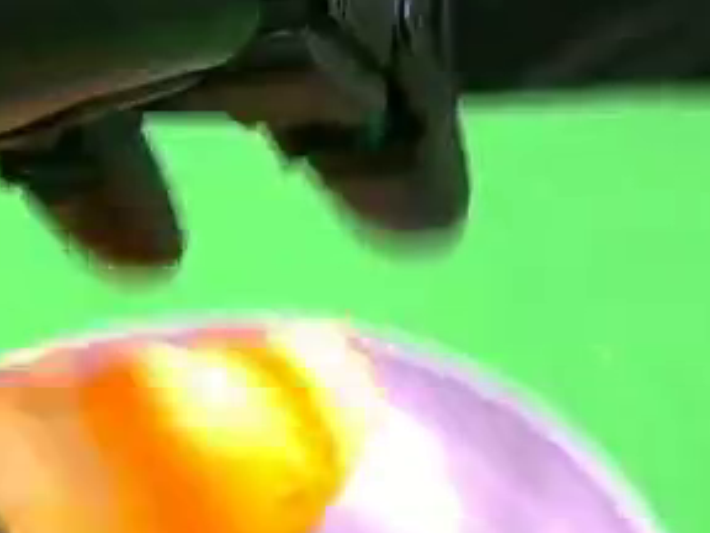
Say which is nearer to the lens: the surface at <634, 482> or the surface at <55, 312>.
surface at <634, 482>
camera distance: the surface at <647, 65> less than the surface at <341, 307>?
no
Of the surface at <415, 452> and the surface at <40, 302>, which sits deeper in the scene?
surface at <40, 302>
Compute the depth of the surface at <686, 285> in camera coordinates. (in inches) Roughly is fine. Digits only.
13
